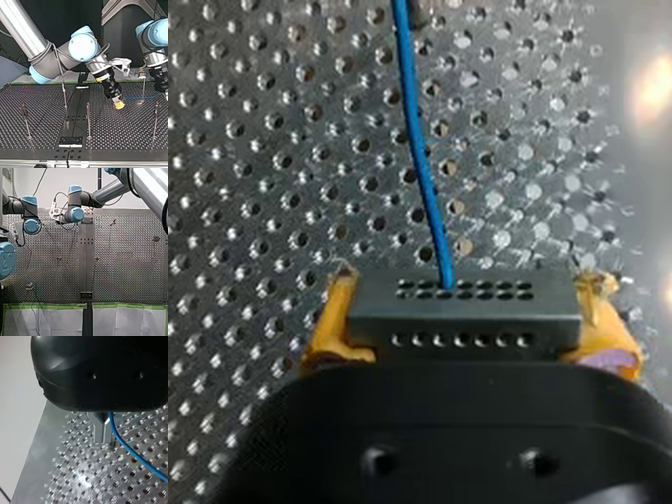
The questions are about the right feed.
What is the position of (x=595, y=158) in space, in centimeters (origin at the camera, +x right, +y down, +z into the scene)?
(8.8, -4.7, 31.3)

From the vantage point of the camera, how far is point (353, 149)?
32.3 centimetres

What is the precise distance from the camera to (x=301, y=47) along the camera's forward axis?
0.326m

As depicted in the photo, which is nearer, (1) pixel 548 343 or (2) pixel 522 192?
(1) pixel 548 343

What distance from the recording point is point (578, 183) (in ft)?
1.028

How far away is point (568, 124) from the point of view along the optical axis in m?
0.314

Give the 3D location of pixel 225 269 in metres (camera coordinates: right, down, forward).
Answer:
(-0.097, 0.009, 0.327)

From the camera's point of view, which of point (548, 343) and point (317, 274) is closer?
point (548, 343)

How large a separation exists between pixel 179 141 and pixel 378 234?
0.361 feet

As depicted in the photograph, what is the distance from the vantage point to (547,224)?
31.4 centimetres

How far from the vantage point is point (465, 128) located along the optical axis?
1.044ft

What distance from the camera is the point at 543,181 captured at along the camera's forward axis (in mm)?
315

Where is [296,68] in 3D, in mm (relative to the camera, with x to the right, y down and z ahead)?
(-61, -92, 326)

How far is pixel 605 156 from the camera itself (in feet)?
1.027

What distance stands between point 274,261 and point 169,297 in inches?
2.19

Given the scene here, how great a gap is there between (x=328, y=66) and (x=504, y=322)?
24.6 centimetres

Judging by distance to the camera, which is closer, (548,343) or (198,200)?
(548,343)

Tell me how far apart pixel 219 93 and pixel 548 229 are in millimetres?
179

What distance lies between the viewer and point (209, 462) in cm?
32.6

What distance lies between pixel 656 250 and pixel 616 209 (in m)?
0.029

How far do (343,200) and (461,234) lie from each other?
0.061m
